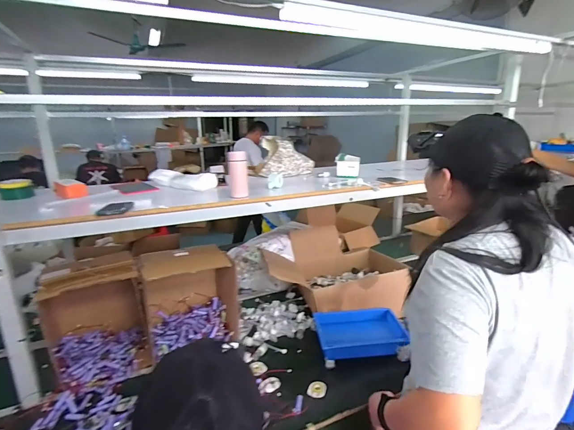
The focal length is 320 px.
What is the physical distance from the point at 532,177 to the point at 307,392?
790 millimetres

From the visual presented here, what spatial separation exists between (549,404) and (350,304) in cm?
68.9

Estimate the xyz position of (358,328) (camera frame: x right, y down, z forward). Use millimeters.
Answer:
(265, 419, 1192)

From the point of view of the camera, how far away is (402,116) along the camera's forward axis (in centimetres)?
203.0

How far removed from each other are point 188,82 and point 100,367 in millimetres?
1538

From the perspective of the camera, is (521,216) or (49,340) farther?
(49,340)

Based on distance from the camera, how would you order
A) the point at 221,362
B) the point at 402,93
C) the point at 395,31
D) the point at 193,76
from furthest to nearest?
1. the point at 402,93
2. the point at 193,76
3. the point at 395,31
4. the point at 221,362

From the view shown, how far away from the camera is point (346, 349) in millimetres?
1048

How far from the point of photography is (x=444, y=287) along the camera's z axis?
53.5cm

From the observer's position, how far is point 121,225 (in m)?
1.088

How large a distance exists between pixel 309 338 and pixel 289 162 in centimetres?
83.1

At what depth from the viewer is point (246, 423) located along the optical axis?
396mm

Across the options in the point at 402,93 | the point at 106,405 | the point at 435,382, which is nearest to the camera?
the point at 435,382

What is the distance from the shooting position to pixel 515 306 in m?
0.530

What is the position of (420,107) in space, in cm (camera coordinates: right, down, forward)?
(88.2, -71.2, 213.1)

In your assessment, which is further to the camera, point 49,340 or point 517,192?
point 49,340

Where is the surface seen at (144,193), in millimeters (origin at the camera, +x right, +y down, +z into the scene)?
(-633, -94, 1449)

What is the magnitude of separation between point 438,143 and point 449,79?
4.856 feet

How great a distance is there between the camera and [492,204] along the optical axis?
585 mm

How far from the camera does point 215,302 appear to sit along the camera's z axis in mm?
1272

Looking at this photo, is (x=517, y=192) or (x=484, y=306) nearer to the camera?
(x=484, y=306)

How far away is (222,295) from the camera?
1237 millimetres

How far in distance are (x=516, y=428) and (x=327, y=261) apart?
1.088 m
